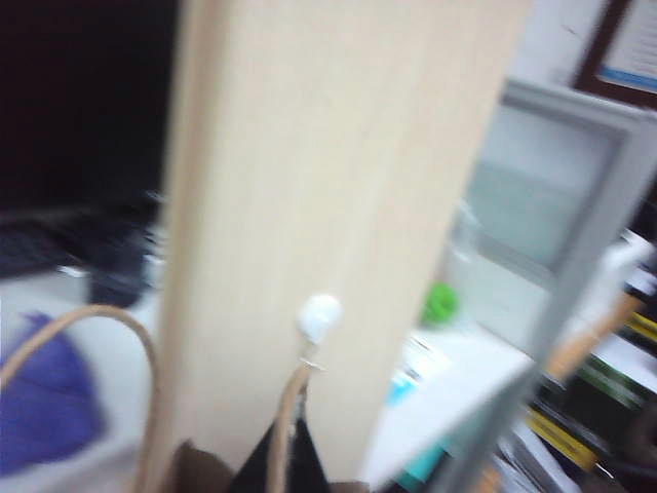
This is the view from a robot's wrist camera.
Which one is farther, camera-wise: the spot at pixel (x=255, y=44) or the spot at pixel (x=362, y=422)?
The spot at pixel (x=362, y=422).
How far does the spot at pixel (x=205, y=285) lie from the point of view of this shot? Round it.
0.26 m.
Compared with the spot at pixel (x=319, y=473), is the spot at pixel (x=17, y=122) closer to the camera?
No.
distance camera the spot at pixel (x=426, y=335)
Round it.
0.83 m.
How far are the spot at pixel (x=205, y=285) and the spot at pixel (x=17, y=122) from each other? Round it.
0.47 m.
Let me check the distance from the spot at pixel (x=255, y=44) to the spot at pixel (x=319, y=473). Round it.
0.19 m.
